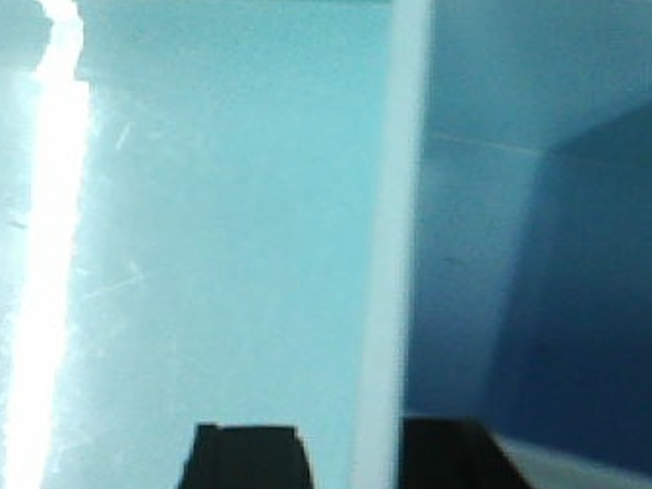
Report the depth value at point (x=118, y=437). Roughly 19.4cm
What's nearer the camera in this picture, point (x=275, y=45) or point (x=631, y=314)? Point (x=275, y=45)
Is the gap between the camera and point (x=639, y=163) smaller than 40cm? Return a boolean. False
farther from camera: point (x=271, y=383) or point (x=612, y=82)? Point (x=612, y=82)
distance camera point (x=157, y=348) Roughly 19.7cm
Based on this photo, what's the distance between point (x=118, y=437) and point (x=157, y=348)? Roughly 1.9cm
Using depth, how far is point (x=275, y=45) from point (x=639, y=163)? Roughly 35.6cm
